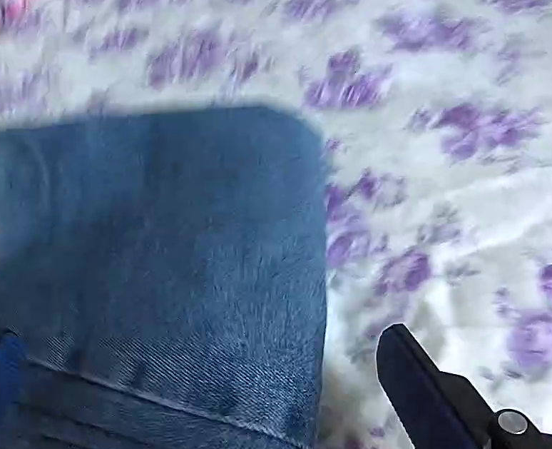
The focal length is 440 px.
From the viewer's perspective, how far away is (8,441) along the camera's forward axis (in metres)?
0.113

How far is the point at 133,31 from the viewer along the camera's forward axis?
332mm

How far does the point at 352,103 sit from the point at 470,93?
6.8 centimetres

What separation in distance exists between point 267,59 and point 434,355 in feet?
0.666

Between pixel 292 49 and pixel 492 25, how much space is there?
0.146 m

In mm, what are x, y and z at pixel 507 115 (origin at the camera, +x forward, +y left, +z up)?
(204, -124, 54)

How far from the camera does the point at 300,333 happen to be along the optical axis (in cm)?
12.6

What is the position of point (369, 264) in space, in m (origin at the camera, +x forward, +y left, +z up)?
(0.150, -0.032, -0.014)

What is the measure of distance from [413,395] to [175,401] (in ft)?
0.200

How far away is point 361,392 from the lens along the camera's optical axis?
0.416 feet

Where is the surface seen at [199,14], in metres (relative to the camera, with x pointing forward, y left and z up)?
(0.325, 0.058, 0.170)

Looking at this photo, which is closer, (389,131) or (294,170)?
(294,170)

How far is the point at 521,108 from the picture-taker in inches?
8.12

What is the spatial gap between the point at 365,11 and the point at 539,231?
20.5cm

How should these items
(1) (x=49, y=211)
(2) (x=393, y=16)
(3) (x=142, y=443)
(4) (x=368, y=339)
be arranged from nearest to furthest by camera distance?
(3) (x=142, y=443), (4) (x=368, y=339), (1) (x=49, y=211), (2) (x=393, y=16)

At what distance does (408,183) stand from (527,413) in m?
0.102

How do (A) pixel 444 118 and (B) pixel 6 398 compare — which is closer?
(B) pixel 6 398

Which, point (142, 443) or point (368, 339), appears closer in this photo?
point (142, 443)

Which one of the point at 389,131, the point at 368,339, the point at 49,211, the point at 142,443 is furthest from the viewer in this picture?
the point at 389,131

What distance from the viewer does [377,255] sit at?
15.2 centimetres

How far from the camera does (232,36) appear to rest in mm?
289

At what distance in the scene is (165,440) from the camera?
105 mm

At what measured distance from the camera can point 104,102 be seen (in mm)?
273
